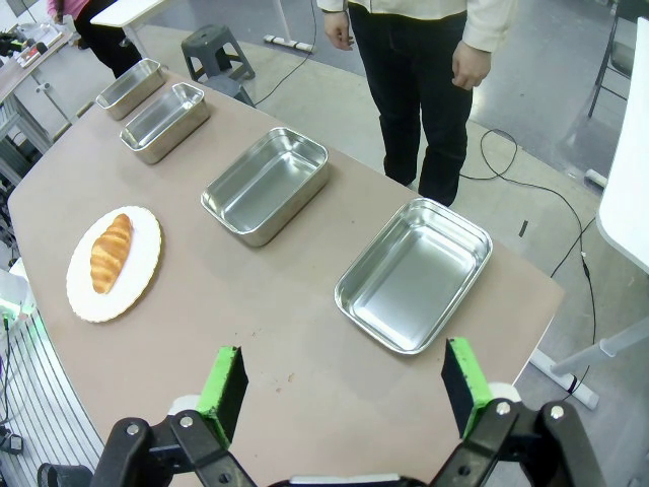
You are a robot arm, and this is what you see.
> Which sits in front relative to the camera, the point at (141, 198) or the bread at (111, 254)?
bread at (111, 254)
